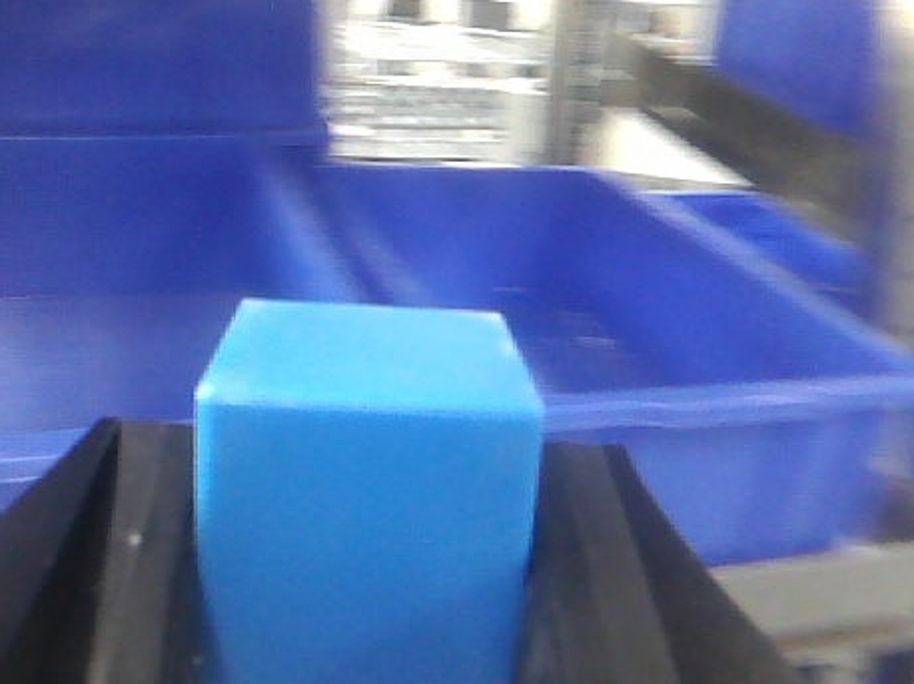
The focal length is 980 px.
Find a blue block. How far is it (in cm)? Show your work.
Position in the image: (366, 475)
Opposite edges: (195, 492), (536, 513)
Span in pixels = √((536 - 195)² + (513 - 492)²) = 342 px
Physical span ≈ 3.5 cm
Distance = focal length · physical span / span in pixels = 980 · 3.5 / 342 = 10.0 cm
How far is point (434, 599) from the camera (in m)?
0.105
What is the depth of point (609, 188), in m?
0.973
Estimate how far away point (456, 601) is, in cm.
10.5
